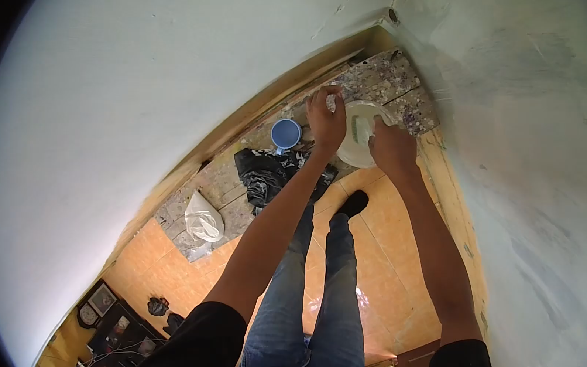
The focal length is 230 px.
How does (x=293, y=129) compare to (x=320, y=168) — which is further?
(x=293, y=129)

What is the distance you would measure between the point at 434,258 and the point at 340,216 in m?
0.814

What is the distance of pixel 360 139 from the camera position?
0.509 meters

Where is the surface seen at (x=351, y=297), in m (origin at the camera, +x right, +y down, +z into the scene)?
(0.182, 0.373, 0.658)

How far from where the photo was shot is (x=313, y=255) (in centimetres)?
131.8

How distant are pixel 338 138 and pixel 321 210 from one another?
0.809m

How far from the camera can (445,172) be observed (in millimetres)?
760

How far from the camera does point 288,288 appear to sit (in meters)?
0.641

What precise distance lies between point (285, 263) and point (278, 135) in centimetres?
41.0

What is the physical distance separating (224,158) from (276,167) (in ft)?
0.621

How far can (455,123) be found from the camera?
1.546ft

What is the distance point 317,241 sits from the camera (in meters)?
1.245

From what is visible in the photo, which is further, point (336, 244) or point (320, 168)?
point (336, 244)

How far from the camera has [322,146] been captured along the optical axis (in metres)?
0.424

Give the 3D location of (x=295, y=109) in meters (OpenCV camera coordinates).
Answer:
(0.003, -0.204, 0.609)

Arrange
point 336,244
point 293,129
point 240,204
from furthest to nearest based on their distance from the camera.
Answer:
point 336,244, point 240,204, point 293,129

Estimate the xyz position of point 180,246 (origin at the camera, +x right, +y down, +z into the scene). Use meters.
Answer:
(-0.480, 0.250, 0.842)

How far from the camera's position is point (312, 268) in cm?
133.4

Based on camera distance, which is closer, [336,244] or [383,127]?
[383,127]

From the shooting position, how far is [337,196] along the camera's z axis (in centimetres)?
114.1

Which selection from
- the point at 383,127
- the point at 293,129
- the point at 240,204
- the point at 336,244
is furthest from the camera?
the point at 336,244

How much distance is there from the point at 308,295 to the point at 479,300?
1128 millimetres

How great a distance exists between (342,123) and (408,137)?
13.0 cm
